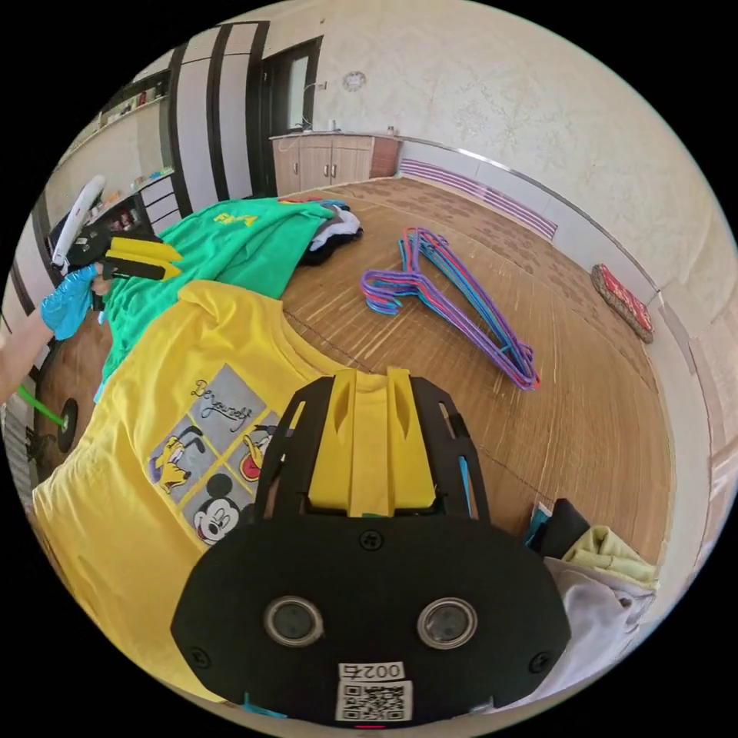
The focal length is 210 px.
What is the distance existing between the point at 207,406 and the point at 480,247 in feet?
2.92

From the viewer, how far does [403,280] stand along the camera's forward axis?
35.4 centimetres

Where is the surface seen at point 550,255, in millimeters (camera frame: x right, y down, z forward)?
(1031, -679, 872)

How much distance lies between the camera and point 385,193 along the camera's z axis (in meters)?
0.91

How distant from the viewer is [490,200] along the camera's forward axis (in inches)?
43.73

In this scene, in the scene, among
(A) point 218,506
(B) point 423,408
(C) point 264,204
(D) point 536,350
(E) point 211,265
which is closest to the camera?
(B) point 423,408

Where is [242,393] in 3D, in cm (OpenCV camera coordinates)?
(-16.6, 2.6, 24.7)

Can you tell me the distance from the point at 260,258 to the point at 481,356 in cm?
45.4

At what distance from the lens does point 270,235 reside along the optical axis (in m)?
0.36

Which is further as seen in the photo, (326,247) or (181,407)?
(326,247)

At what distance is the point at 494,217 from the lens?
3.334ft

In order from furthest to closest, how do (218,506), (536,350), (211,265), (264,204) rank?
1. (264,204)
2. (536,350)
3. (211,265)
4. (218,506)

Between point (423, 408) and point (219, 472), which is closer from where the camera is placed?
point (423, 408)

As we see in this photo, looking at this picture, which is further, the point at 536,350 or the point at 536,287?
the point at 536,287

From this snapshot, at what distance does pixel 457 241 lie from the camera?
24.82 inches

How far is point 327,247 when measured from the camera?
43.4cm

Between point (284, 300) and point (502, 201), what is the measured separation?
66.88 inches

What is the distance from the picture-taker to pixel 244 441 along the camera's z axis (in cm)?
22.1

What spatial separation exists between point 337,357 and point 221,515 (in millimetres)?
257

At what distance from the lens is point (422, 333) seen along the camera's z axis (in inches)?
14.28

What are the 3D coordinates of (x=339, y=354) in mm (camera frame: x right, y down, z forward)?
(-47, -28, 312)

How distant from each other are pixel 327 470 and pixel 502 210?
185.4 centimetres

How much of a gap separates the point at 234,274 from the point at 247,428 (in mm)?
291
